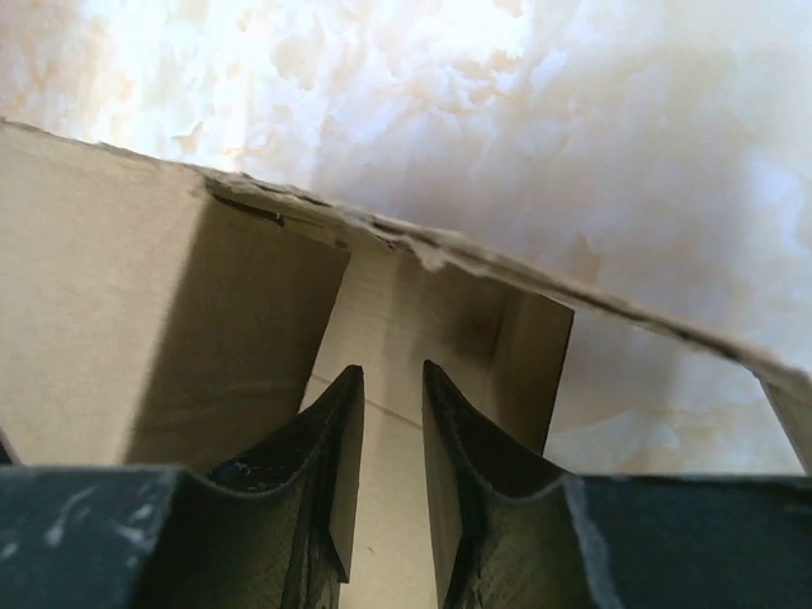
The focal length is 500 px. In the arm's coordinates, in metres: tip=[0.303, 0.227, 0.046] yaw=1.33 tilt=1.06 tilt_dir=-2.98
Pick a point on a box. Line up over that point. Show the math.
Box: at (184, 303)
Going straight down, the gripper lands at: (393, 376)
Offset right in the picture: about 0.021 m (measured in the arm's xy plane; from this camera angle, the point appears left of the landing spot)
Offset up in the picture: about 0.016 m
Picture right, in the arm's axes = (cos(yaw), sin(yaw)) = (cos(1.33), sin(1.33)) = (0.238, 0.971)
Picture up, in the arm's axes = (-sin(yaw), cos(yaw)) = (-0.971, 0.238)
Move = offset right * picture right + offset up * picture up = 0.021 * (0.238, 0.971) + 0.016 * (-0.971, 0.238) = (-0.011, 0.024) m
New position = tip + move = (0.303, 0.227) + (-0.011, 0.024) = (0.292, 0.251) m
Length of the move = sqrt((-0.011)^2 + 0.024^2) = 0.026 m
Lined up before the move (within 0.02 m)? 0.026 >= 0.02, so no
